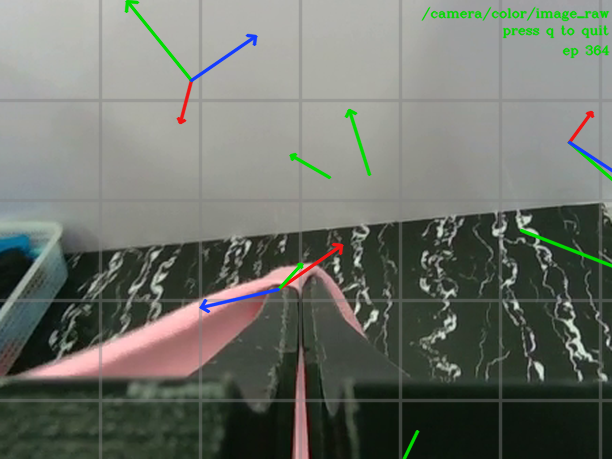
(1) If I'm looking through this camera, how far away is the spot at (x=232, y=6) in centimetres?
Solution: 64.2cm
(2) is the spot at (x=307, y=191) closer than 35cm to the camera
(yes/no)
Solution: no
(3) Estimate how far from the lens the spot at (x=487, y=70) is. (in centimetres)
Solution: 67.4cm
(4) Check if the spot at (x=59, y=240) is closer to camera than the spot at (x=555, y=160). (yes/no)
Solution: no
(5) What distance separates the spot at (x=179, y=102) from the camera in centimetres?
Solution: 75.1cm
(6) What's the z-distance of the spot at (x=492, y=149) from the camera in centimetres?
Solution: 76.4cm
